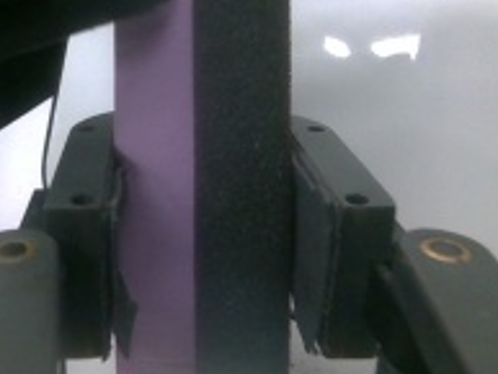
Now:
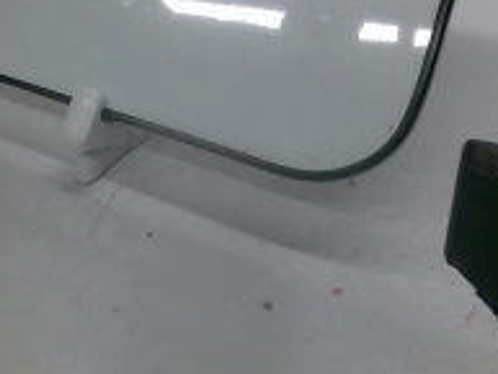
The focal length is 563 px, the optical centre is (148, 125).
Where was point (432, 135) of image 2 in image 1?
out of view
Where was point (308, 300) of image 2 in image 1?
out of view
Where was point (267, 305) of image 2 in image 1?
out of view
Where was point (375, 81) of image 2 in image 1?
out of view
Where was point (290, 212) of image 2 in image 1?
out of view
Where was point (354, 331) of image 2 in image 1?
out of view
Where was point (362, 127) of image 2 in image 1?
out of view
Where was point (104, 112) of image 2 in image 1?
out of view
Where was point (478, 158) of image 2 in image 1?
on the gripper
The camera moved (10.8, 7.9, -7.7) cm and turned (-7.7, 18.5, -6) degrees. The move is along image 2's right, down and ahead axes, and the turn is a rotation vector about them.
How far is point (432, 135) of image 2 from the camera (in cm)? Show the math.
Match in image 1: out of view, so can't triangulate
Depth by eye ≈ 22.3 cm
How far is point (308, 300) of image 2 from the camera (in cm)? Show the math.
Match in image 1: out of view, so can't triangulate
Depth by eye ≈ 16.7 cm
